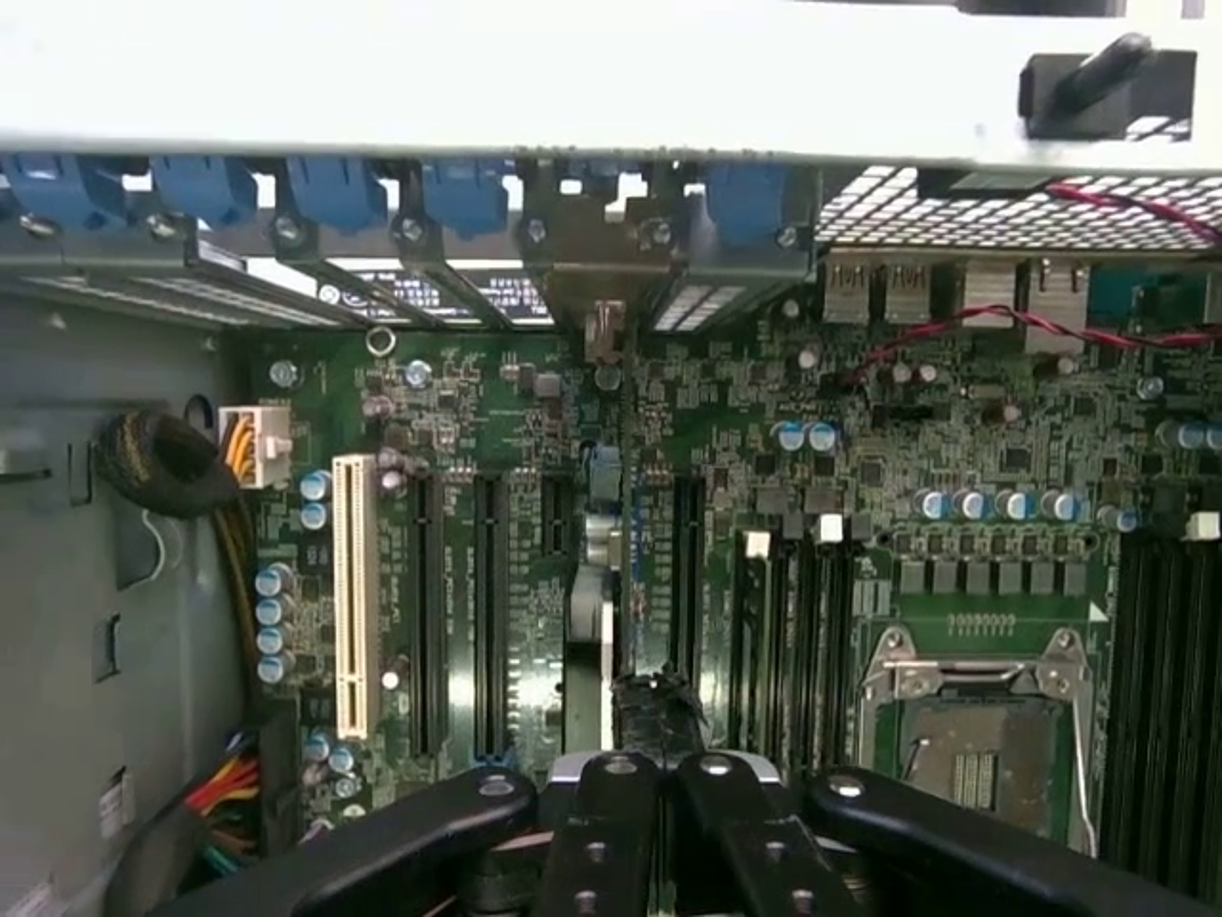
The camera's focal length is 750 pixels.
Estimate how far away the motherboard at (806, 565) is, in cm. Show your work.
Physical size ≈ 27.4 cm
Edges: (260, 544), (1120, 578)
Size in pixels = √((1120 − 260)² + (578 − 544)²) = 861 px
Depth = focal length × physical size ÷ size in pixels = 750 × 27.4 ÷ 861 = 23.9 cm
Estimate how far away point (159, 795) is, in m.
0.198
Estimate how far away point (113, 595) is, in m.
0.180
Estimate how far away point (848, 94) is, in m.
0.081
